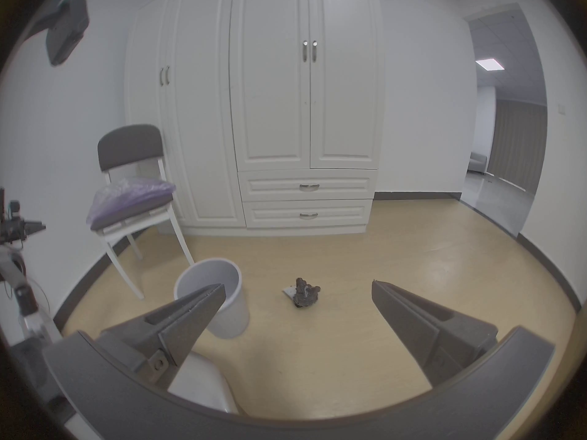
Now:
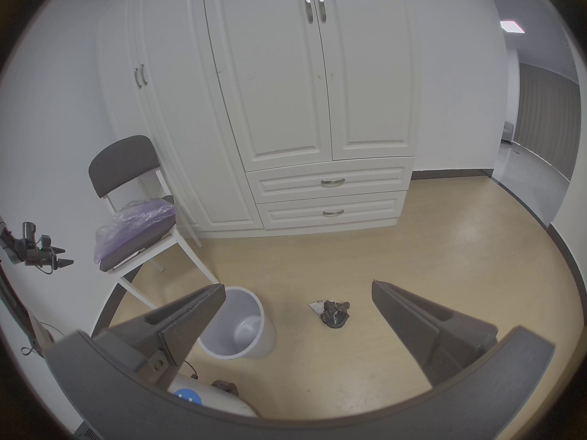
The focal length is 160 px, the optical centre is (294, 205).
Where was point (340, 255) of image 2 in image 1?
[313, 253]
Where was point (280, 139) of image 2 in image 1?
[270, 147]
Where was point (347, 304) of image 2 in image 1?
[318, 288]
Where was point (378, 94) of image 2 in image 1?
[348, 118]
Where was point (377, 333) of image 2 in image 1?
[347, 317]
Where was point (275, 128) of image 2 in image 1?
[267, 138]
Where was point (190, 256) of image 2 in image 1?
[178, 235]
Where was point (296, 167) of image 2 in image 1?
[280, 171]
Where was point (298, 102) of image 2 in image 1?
[287, 120]
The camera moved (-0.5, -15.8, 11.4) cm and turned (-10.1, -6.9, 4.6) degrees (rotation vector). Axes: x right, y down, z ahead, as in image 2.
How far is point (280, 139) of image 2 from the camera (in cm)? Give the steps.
Match in image 1: (270, 147)
Lens distortion: small
Without the rotation = (270, 147) rotated by (10.1, 6.9, -4.6) degrees = (282, 115)
Disparity in y = 115 − 139 = -24 px
Pixels from centre = 115 − 205 = -90 px
Depth = (focal length × move down − pixels from centre × move ahead) ÷ disparity = (160 × (-15.8) − (-90) × 11.4) ÷ (-24) = (-2528 − (-1026)) ÷ (-24) = -1502 ÷ (-24) = 62.6 cm
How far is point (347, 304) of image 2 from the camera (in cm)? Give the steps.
Match in image 1: (318, 288)
Lens distortion: too large to triangulate
Estimated depth ≈ 53.5 cm
